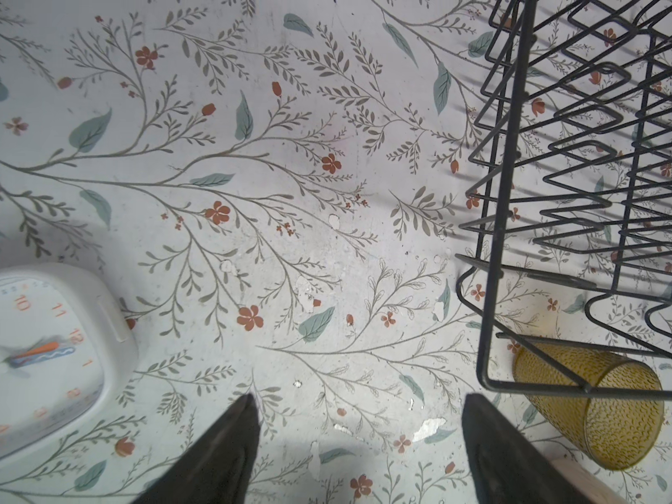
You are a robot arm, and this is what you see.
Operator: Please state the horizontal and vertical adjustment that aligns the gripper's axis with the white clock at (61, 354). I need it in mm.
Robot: Move 174 mm left and 34 mm down.
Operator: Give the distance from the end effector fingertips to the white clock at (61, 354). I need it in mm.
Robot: Close to 185 mm.
